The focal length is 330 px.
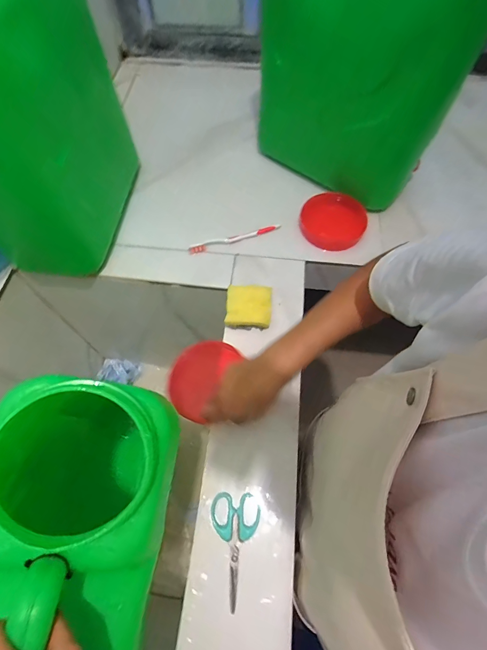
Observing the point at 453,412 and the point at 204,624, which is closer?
the point at 453,412

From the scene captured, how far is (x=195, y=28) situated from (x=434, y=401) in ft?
3.304

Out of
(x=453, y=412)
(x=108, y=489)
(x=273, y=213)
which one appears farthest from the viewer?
(x=273, y=213)

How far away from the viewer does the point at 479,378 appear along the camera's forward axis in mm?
196

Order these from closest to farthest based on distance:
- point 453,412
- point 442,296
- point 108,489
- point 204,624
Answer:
point 453,412 → point 442,296 → point 204,624 → point 108,489

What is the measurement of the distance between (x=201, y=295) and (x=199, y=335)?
15.9 centimetres

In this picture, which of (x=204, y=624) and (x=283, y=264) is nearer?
(x=204, y=624)

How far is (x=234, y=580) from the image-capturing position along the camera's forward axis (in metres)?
0.402

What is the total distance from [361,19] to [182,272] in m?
0.451

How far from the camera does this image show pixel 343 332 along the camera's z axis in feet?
1.285

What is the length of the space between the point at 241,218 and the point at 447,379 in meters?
0.676

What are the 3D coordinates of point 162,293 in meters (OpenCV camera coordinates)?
(-0.153, -0.059, 0.620)

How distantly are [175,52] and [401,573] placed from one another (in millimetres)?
1088

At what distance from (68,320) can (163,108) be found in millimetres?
678

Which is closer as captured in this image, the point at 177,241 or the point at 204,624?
the point at 204,624

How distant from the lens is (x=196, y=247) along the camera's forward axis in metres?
0.607

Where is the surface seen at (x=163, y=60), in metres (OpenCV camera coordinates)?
(-0.210, -0.690, 0.862)

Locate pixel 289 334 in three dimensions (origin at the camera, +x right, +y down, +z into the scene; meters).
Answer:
(0.057, 0.012, 0.408)

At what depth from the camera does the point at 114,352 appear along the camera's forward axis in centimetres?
91.7

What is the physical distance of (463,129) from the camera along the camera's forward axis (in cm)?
89.7

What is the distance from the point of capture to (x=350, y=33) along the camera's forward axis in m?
0.480

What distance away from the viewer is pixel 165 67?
0.879 m

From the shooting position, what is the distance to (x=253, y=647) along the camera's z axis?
37.5cm
